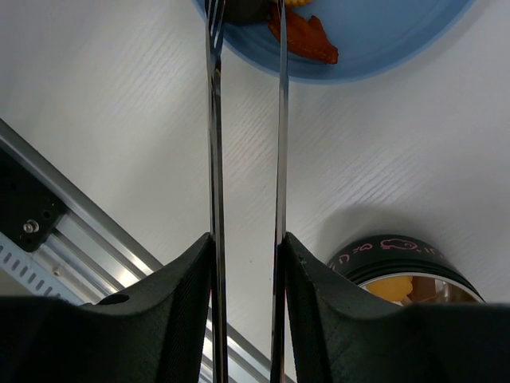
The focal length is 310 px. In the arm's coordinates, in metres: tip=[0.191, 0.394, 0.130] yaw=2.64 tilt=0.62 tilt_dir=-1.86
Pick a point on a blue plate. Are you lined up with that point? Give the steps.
Blue plate: pixel (383, 32)
Where the gripper would land if lowered vertically: (270, 181)
Error right in the picture ≈ 0.076 m
Error up in the picture ≈ 0.110 m
Picture right, in the arm's axes = (cos(yaw), sin(yaw)) = (cos(2.64), sin(2.64)) = (-0.877, 0.481)
Picture up, in the arm's axes = (-sin(yaw), cos(yaw)) = (-0.481, -0.877)
Move = error right × picture right + error up × picture up = 0.076 × (-0.877, 0.481) + 0.110 × (-0.481, -0.877) = (-0.120, -0.060) m
Target = tip + move = (0.191, 0.394) + (-0.120, -0.060) = (0.071, 0.334) m
Distance to move = √((-0.120)² + (-0.060)²) = 0.134 m
Lined up (within 0.02 m)? 0.134 ≥ 0.02, so no
